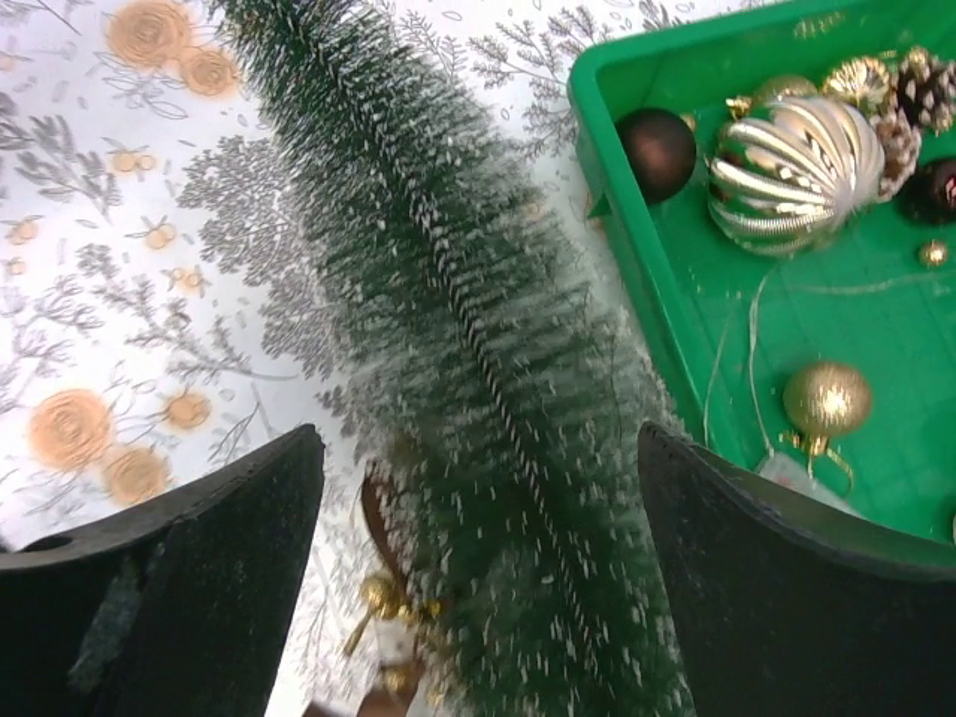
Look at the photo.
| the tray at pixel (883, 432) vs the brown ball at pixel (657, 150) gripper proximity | The brown ball. |
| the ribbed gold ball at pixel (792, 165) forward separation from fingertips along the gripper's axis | 0.151 metres. |
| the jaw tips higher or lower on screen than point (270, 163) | Lower. |
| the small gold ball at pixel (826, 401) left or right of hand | Right. |
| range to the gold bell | 0.251 metres. |
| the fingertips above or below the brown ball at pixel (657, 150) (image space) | Below. |
